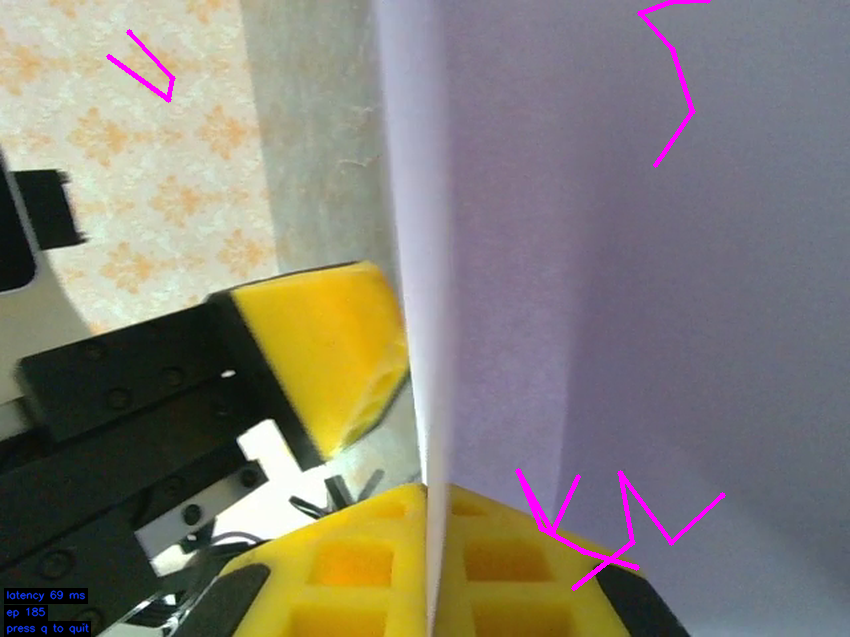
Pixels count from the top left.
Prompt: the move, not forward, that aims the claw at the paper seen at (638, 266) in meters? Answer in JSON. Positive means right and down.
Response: {"right_m": 0.041, "down_m": -0.036}

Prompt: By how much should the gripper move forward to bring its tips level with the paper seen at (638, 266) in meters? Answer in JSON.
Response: {"answer_m": 0.027}

